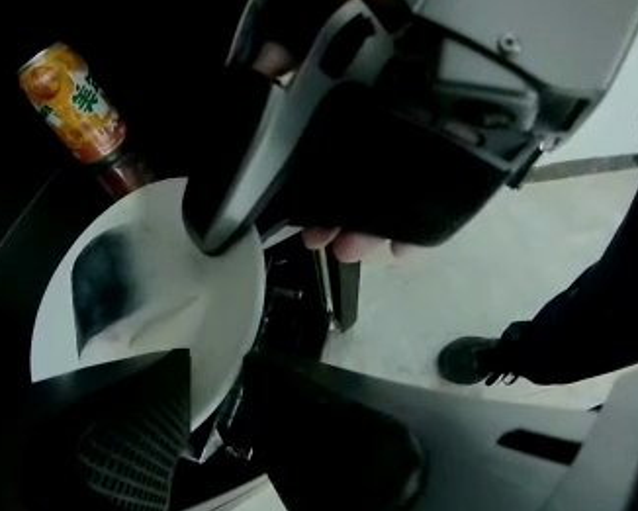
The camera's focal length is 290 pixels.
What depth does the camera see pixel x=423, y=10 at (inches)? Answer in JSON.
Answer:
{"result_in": 3.1}
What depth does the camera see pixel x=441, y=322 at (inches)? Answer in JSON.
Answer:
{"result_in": 31.2}
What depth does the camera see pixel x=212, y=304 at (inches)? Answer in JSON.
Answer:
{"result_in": 4.2}
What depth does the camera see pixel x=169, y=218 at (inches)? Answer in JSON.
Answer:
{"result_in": 4.9}
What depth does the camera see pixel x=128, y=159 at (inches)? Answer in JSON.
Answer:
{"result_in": 9.4}
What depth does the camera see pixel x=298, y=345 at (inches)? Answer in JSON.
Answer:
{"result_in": 25.6}
